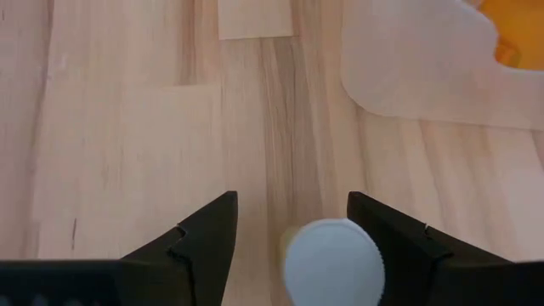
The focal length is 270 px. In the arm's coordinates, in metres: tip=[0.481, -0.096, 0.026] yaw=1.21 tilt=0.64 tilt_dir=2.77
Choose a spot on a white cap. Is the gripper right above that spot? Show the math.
White cap: pixel (331, 258)
Where the gripper would land: (293, 204)
Offset right in the image ≈ 0.004 m
Offset up in the image ≈ -0.019 m
Image right, in the arm's axes = (cos(yaw), sin(yaw)) = (cos(1.21), sin(1.21)) = (0.353, 0.936)
Image up, in the arm's axes = (-sin(yaw), cos(yaw)) = (-0.936, 0.353)
Move = offset right × image right + offset up × image up = 0.004 × (0.353, 0.936) + (-0.019) × (-0.936, 0.353) = (0.019, -0.003) m
Target = tip + move = (0.481, -0.096) + (0.019, -0.003) = (0.500, -0.099) m
Length of the move = √(0.019² + (-0.003)²) = 0.019 m
Lined up (within 0.02 m)? 0.019 < 0.02, so yes
